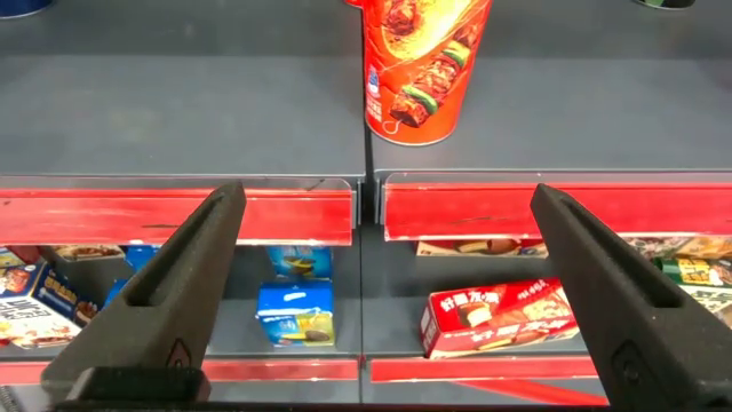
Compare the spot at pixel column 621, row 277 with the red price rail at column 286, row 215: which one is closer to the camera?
spot at pixel column 621, row 277
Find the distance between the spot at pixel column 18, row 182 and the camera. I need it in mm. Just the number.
241
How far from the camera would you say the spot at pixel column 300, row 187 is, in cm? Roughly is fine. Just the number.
25
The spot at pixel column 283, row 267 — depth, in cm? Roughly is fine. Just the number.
62
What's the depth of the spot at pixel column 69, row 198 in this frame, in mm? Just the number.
243
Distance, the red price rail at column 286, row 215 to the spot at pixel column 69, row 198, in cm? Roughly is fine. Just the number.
14
